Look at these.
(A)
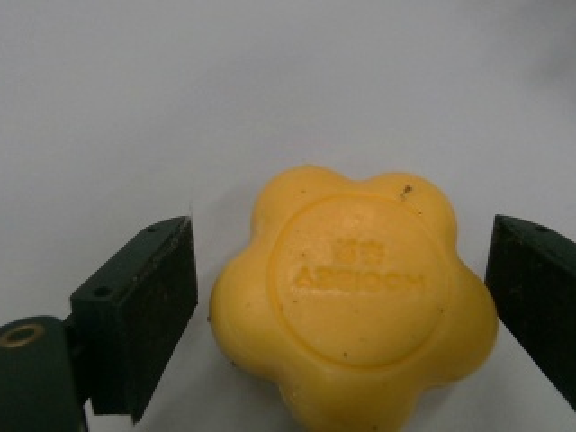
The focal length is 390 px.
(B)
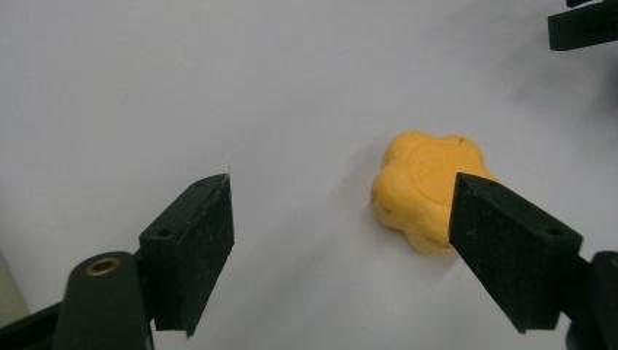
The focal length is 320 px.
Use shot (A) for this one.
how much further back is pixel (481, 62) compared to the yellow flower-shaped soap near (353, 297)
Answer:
about 7.3 cm
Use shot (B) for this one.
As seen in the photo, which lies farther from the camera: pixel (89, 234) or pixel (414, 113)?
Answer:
pixel (414, 113)
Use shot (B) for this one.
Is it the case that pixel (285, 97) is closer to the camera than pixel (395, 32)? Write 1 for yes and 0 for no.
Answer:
1
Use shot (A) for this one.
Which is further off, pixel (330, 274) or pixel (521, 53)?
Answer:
pixel (521, 53)
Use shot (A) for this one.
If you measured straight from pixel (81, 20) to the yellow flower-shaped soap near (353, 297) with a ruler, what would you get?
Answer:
about 15.8 cm
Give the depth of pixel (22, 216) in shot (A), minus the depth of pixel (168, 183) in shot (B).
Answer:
-5.8 cm
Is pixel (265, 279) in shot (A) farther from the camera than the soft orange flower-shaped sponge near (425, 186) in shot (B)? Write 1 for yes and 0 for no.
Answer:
0
